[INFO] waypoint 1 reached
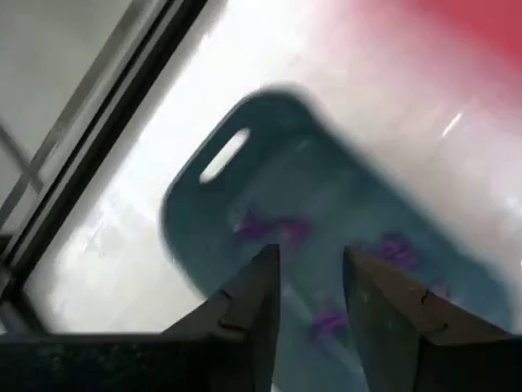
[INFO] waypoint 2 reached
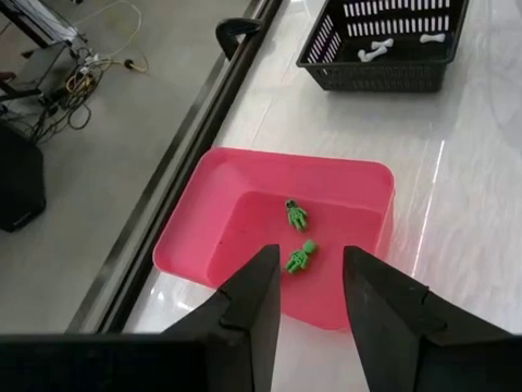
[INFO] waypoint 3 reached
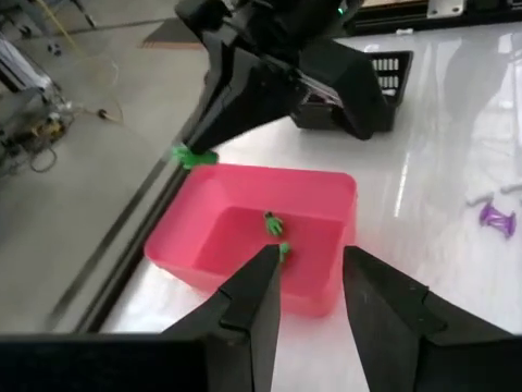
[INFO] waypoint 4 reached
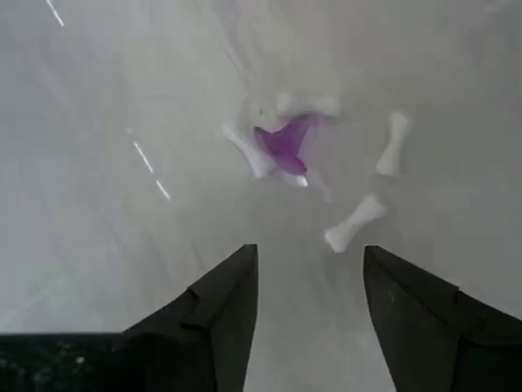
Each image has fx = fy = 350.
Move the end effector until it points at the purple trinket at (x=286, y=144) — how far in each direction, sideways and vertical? 0.8 centimetres to the left; 2.9 centimetres up
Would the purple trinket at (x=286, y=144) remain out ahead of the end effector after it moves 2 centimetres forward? Yes
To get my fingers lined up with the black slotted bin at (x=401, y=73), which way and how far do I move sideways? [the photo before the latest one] 14.5 centimetres to the right
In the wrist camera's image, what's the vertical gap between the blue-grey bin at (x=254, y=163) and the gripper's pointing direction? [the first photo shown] 0.3 centimetres up
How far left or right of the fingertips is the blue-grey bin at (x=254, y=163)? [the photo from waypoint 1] 2.6 centimetres to the left
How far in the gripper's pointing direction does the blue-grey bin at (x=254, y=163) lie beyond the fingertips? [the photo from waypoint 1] 11.0 centimetres
